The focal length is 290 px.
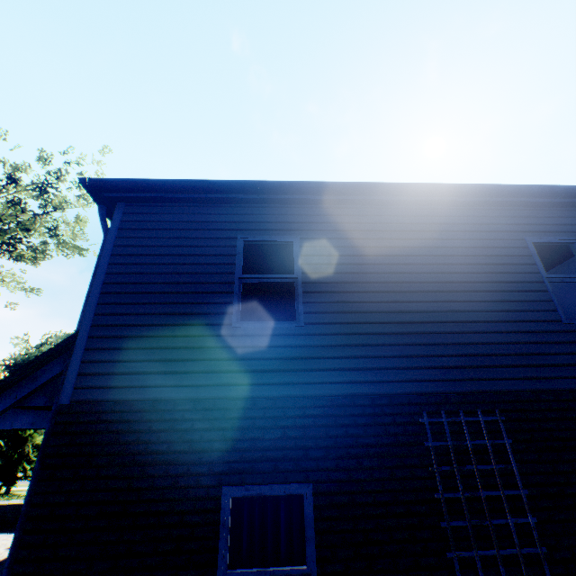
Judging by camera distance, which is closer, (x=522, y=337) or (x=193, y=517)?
(x=193, y=517)

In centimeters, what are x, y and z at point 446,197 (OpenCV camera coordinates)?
(286, -163, 519)

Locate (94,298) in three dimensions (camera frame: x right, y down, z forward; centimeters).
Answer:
(-283, 15, 422)

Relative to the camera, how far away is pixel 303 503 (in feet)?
10.9

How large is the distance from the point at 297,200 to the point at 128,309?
3.22 m

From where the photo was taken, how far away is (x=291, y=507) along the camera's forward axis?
3619mm

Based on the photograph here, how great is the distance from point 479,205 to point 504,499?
179 inches

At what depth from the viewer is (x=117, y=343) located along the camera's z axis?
397 centimetres

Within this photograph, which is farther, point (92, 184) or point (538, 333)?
point (92, 184)

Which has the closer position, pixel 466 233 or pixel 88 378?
pixel 88 378

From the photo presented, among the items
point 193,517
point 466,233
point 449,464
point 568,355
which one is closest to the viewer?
point 193,517

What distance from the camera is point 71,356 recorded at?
3.91 meters

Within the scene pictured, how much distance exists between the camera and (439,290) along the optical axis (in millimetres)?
4555

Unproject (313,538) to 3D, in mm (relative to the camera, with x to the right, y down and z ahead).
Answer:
(280, 2737, 3145)

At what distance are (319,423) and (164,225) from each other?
3.91 metres

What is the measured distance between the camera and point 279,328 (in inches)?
164

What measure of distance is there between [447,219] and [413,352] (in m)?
2.65

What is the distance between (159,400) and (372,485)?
2.79 metres

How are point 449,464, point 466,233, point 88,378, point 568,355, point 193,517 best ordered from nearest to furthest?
1. point 193,517
2. point 449,464
3. point 88,378
4. point 568,355
5. point 466,233

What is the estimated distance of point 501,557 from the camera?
3.16m

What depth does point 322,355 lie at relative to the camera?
4.03m

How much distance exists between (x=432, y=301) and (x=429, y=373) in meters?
1.12

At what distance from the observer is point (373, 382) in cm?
390
